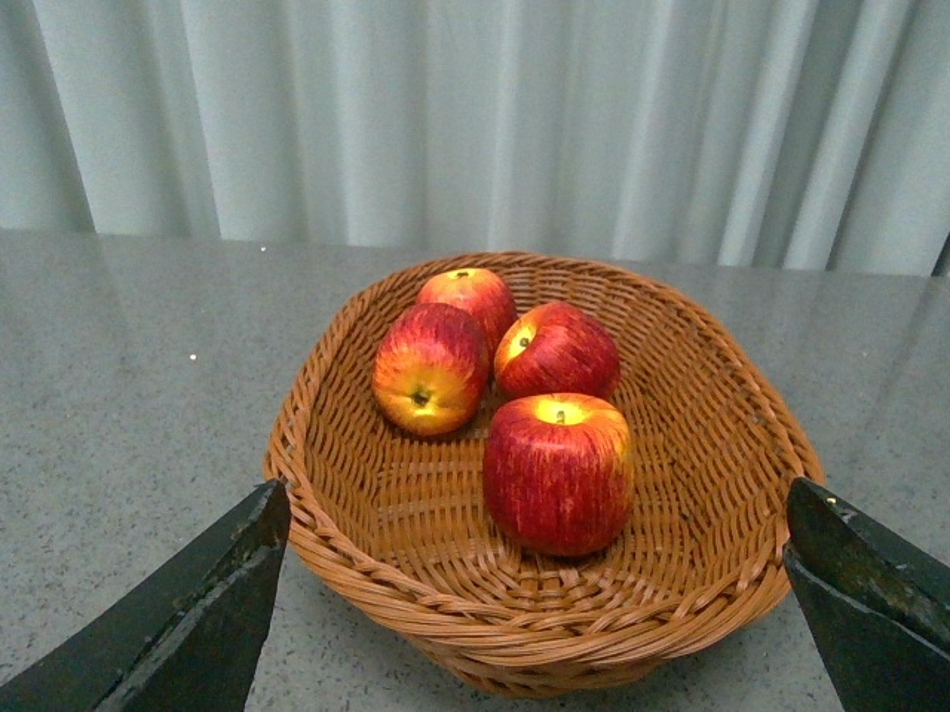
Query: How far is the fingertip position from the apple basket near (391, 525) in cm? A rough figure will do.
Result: 19 centimetres.
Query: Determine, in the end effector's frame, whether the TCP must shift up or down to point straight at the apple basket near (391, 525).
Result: Down.
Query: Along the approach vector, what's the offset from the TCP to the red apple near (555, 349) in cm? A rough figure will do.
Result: 20 centimetres.
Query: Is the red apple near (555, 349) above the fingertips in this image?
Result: Yes.
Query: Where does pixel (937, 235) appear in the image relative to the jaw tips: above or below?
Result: Above.
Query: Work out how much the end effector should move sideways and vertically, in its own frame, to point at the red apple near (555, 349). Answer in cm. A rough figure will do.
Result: Right by 3 centimetres, down by 8 centimetres.
